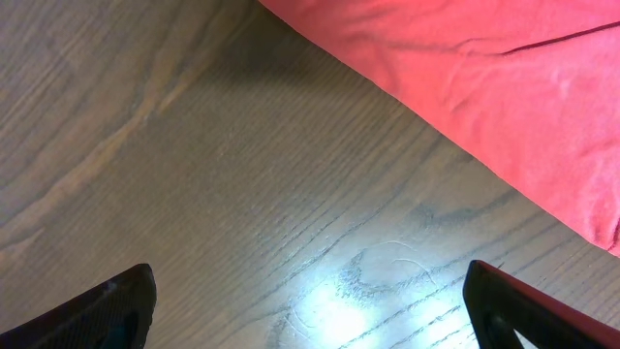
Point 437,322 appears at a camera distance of 234 millimeters.
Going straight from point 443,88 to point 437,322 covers 171 millimeters.
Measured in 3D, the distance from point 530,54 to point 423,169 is 102 millimeters.
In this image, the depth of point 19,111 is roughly 249 millimeters.
